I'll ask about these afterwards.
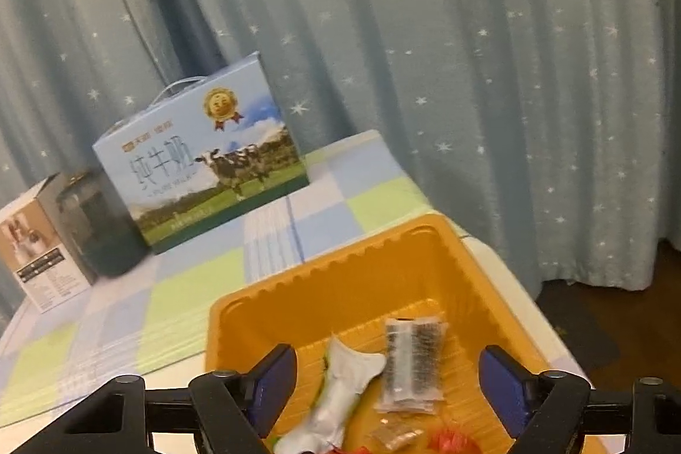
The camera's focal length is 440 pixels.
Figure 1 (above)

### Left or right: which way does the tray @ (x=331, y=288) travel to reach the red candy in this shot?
right

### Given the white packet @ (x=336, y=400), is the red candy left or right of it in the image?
right

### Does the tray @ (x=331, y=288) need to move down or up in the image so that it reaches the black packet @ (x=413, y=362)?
down

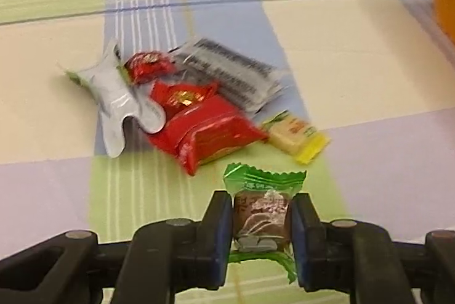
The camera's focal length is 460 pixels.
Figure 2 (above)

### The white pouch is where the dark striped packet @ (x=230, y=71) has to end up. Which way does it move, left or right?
left

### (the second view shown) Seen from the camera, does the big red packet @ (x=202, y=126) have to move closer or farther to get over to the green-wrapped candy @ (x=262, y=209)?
closer

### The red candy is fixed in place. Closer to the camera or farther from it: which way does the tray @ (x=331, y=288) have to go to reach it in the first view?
closer

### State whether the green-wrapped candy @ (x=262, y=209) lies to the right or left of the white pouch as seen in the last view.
right

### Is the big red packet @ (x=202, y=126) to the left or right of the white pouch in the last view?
right

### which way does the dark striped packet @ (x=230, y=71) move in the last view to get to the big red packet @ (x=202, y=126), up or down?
down

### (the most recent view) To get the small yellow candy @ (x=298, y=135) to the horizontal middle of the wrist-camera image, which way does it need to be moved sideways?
left

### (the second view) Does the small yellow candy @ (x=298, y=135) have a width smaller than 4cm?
yes

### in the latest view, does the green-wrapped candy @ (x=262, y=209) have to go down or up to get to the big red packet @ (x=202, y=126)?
up

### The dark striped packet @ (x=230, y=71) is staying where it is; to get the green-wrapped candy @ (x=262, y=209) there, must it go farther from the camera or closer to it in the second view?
farther

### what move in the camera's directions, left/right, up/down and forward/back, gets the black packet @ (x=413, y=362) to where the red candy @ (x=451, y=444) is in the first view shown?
right 2.2cm, down 4.1cm, back 5.4cm

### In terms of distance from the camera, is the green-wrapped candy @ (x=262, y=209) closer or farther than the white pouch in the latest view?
closer

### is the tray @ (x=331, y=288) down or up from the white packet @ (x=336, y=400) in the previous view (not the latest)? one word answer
up

